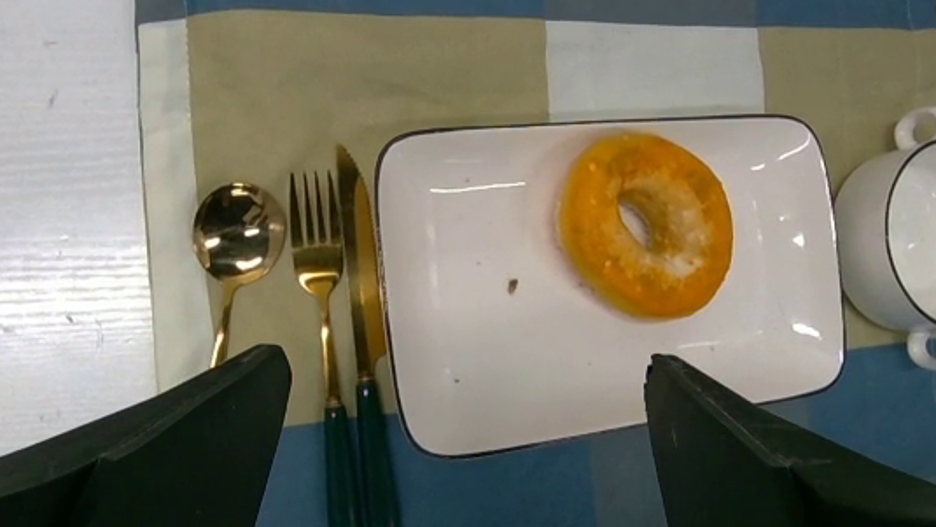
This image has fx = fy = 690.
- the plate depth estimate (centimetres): 34.7
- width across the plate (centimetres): 15.6
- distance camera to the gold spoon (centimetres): 30.8
